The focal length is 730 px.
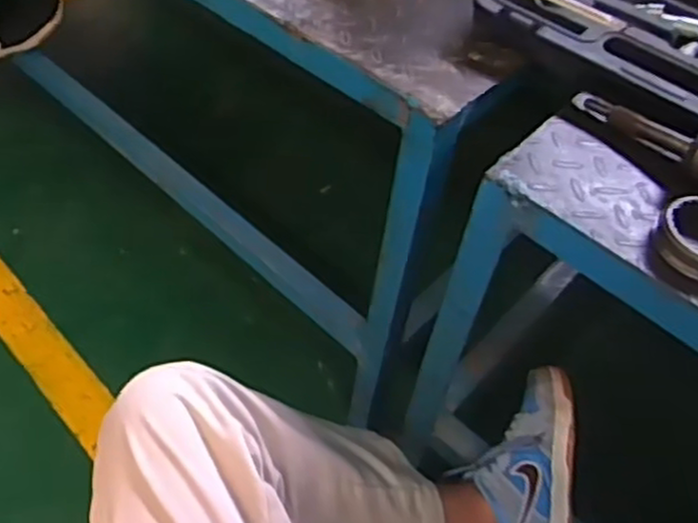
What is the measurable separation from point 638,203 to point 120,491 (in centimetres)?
47.2

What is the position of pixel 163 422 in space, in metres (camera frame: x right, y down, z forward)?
(-0.152, 0.130, 0.595)

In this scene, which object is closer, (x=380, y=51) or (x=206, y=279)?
(x=380, y=51)

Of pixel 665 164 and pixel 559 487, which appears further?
pixel 559 487

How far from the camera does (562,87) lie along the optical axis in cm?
68.8

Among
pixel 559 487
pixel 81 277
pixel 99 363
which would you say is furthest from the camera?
pixel 81 277

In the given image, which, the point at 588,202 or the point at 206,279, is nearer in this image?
the point at 588,202

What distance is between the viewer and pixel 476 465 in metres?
0.89

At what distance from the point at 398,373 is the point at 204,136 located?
0.94 m

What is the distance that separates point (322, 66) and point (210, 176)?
3.537 feet

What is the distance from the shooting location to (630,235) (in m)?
0.59

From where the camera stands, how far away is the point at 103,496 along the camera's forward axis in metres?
0.58

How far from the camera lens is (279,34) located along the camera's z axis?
752 millimetres

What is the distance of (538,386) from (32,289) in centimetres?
93.6

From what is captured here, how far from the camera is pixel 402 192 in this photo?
0.75 m

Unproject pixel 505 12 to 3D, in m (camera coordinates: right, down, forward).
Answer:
(0.147, -0.237, 0.691)

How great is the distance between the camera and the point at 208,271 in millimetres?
1353

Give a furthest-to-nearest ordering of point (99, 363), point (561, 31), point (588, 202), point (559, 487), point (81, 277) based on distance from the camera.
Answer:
point (81, 277) > point (99, 363) > point (559, 487) > point (561, 31) > point (588, 202)

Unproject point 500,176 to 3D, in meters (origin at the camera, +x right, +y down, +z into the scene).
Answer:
(0.124, -0.071, 0.612)

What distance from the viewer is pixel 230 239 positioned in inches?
46.88

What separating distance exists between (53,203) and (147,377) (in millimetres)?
963

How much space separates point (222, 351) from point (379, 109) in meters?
0.67

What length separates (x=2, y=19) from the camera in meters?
1.35
